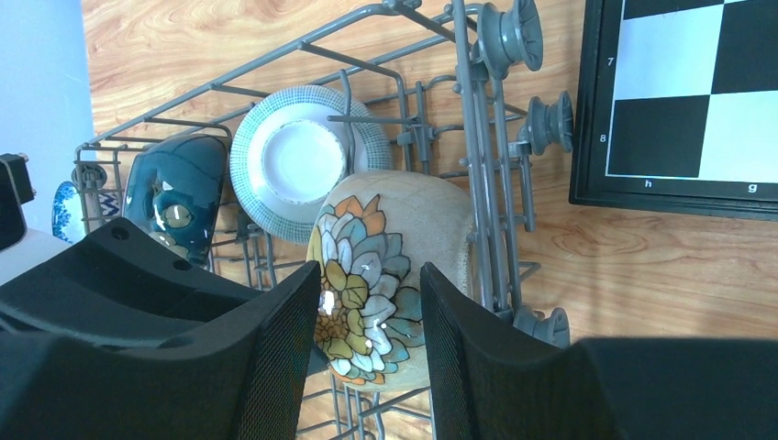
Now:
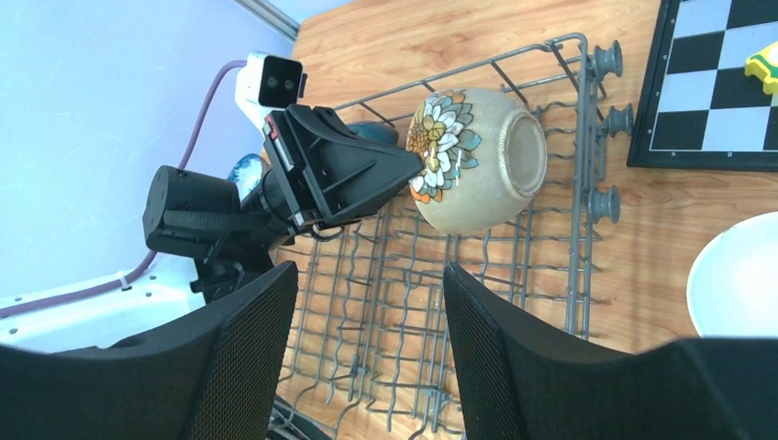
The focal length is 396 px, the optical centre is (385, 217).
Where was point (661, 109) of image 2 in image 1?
[618, 96]
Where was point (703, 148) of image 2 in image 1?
[701, 175]
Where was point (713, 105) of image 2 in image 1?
[714, 87]
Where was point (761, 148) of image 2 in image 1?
out of view
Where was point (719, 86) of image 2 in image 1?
[728, 43]
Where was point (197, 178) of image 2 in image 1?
moved
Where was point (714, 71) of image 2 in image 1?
[716, 10]
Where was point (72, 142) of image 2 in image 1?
out of view
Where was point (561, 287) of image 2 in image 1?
hidden
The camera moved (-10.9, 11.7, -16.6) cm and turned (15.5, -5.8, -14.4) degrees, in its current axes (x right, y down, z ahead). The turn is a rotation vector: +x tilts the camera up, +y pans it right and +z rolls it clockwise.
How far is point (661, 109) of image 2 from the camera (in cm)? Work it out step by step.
Same point in image 1: (618, 96)
Lens distortion: small
Without the rotation = (618, 96) rotated by (-15.5, 5.8, 14.4) degrees = (679, 270)
Shift in y = 270 − 109 = 161 px
Pixels from centre = 270 − 217 = 53 px
Depth = (focal length × move down − pixels from centre × move ahead) ÷ shift = (396 × 11.7 − 53 × (-16.6)) ÷ 161 = (4633.2 − (-879.8)) ÷ 161 = 5513 ÷ 161 = 34.2 cm
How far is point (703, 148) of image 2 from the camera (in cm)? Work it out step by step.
Same point in image 1: (701, 175)
Lens distortion: small
Without the rotation = (701, 175) rotated by (-15.5, 5.8, 14.4) degrees = (773, 380)
Shift in y = 380 − 148 = 232 px
Pixels from centre = 380 − 217 = 163 px
Depth = (focal length × move down − pixels from centre × move ahead) ÷ shift = (396 × 11.7 − 163 × (-16.6)) ÷ 232 = (4633.2 − (-2705.8)) ÷ 232 = 7339 ÷ 232 = 31.6 cm
